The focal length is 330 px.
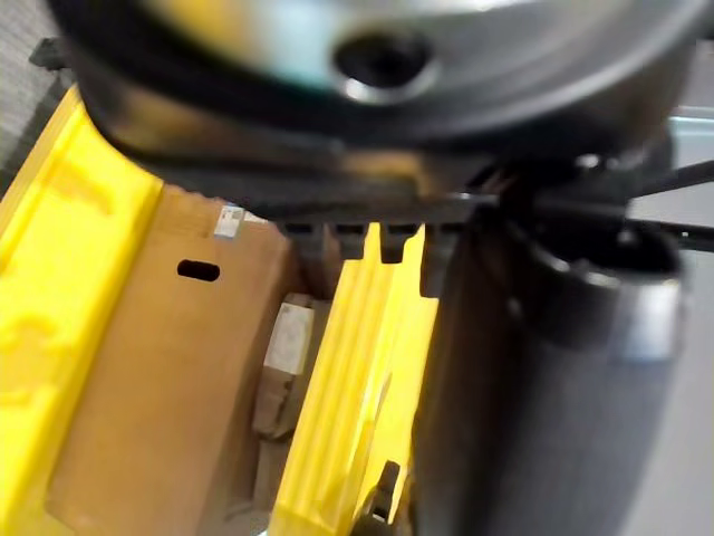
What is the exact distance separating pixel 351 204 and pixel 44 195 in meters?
0.646

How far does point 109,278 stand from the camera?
0.584 meters

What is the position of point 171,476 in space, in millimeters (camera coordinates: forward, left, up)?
(491, 295, -272)

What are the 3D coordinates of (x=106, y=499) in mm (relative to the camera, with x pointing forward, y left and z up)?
(514, 412, -324)

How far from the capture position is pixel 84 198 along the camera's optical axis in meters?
0.530

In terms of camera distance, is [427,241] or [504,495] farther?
[427,241]

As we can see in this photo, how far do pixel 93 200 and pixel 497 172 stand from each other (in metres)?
0.697

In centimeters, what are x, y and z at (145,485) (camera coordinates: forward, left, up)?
(50.0, 33.9, -29.1)

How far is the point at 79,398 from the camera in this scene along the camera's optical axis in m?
0.566

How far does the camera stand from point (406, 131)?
0.044 metres

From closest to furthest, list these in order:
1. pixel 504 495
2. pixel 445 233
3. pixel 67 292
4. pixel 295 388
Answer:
pixel 504 495
pixel 445 233
pixel 295 388
pixel 67 292

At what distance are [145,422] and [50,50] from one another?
70.5cm

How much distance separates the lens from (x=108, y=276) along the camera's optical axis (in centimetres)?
58.1

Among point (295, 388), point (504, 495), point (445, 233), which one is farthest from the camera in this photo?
point (295, 388)

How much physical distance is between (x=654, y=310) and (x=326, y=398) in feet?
0.740

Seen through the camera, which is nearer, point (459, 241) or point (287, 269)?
point (459, 241)

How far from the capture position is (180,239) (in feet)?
1.965

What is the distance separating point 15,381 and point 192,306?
0.259 meters

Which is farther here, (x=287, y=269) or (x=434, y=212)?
(x=287, y=269)

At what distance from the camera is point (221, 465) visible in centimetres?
47.4

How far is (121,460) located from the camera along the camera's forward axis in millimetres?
523

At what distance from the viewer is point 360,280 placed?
0.257 m

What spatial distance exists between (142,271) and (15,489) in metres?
0.377
